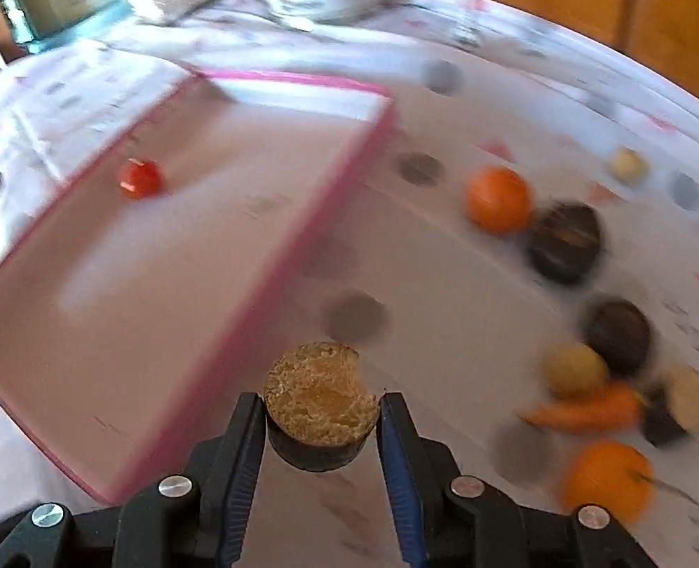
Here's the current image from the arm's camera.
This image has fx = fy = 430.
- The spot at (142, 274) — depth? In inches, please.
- Estimated at 9.3 inches.
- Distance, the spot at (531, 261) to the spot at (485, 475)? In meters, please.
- Around 0.120 meters.
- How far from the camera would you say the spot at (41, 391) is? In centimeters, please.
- Looks like 19.3 centimeters.
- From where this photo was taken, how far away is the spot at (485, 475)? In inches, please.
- Estimated at 6.5 inches.
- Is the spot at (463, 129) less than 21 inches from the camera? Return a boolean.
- true
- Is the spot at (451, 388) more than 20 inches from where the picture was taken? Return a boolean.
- false
